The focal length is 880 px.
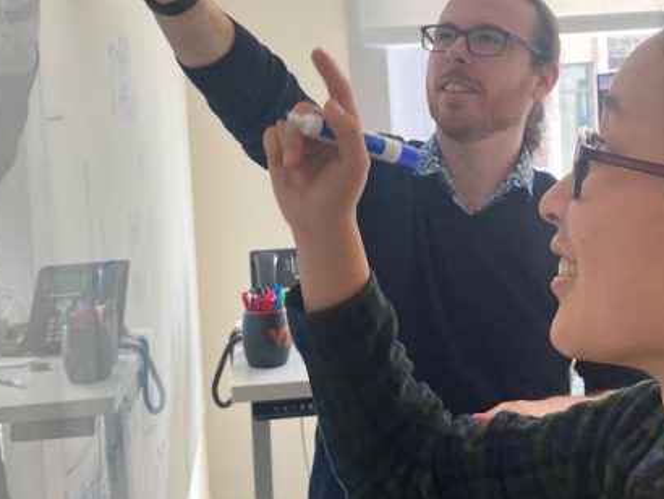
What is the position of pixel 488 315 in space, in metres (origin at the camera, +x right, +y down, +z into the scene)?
(0.24, 0.10, 1.36)

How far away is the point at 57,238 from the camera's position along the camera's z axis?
0.82 meters

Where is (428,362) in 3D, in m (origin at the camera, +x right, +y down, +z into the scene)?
(0.15, 0.17, 1.36)

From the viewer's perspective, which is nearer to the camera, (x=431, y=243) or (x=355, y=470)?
(x=355, y=470)

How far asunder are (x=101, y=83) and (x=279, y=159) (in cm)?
28

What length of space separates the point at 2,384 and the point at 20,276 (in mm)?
90

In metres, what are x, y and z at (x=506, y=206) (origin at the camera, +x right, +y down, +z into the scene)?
(0.28, -0.07, 1.40)

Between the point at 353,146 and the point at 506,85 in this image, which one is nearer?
the point at 353,146

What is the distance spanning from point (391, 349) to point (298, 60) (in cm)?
192

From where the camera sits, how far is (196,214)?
271cm

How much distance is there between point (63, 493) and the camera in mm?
785

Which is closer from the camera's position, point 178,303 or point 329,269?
point 329,269

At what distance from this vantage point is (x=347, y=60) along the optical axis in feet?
8.91

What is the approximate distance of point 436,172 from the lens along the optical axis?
4.58ft

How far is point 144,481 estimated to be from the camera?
121 cm

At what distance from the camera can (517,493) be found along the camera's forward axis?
87cm

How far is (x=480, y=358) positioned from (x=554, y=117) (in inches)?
68.3

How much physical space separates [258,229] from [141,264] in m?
1.43

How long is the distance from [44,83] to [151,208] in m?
0.67

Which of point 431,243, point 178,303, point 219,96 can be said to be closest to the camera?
point 219,96

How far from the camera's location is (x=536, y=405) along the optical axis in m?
1.21

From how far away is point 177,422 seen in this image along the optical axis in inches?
66.3

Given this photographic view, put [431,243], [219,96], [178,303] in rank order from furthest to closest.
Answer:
[178,303]
[431,243]
[219,96]
